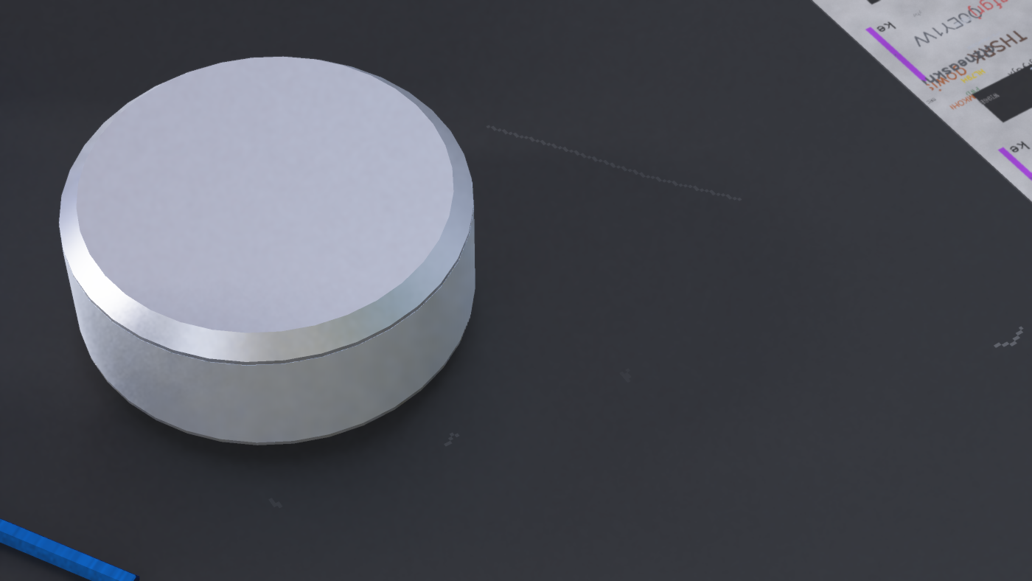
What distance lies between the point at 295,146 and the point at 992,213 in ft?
0.515

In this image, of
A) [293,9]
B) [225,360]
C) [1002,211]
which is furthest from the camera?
[293,9]

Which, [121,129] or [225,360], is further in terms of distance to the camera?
[121,129]

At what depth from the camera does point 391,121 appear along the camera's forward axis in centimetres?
49.2

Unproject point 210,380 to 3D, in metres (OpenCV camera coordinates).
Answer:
(-0.060, 0.018, 0.460)

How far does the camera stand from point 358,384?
468 millimetres

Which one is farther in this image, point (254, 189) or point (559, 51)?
point (559, 51)

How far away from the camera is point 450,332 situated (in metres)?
0.484

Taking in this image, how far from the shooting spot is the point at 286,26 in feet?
1.842

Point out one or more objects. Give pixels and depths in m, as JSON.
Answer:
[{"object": "can", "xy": [270, 249], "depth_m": 0.468}]

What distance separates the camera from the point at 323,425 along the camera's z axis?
47.3 cm

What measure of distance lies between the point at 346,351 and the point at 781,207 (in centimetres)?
11.7

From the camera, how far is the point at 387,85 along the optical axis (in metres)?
0.499

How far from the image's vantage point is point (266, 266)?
0.465 metres

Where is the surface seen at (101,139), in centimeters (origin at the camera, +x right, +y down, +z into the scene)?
(-8.6, -3.1, 48.8)

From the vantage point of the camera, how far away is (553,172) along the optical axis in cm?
53.0

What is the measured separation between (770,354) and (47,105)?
0.586 feet

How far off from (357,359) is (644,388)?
0.214 ft
